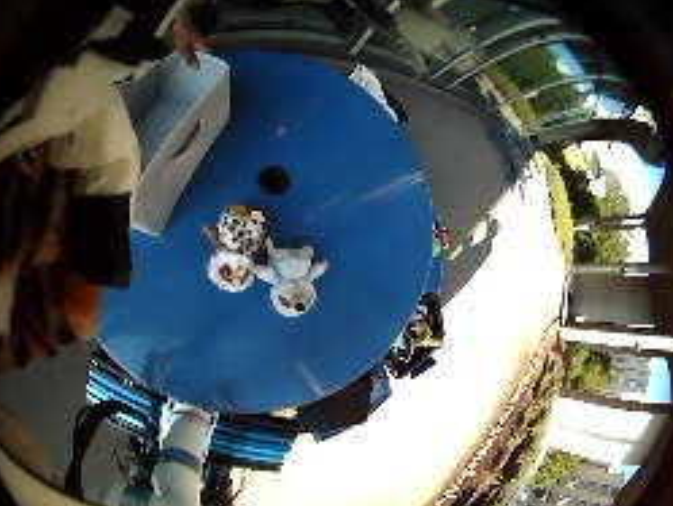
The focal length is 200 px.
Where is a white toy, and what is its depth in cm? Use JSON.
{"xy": [293, 269], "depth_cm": 38.5}
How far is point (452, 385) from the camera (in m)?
2.097
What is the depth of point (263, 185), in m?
0.415
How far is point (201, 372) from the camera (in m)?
0.374
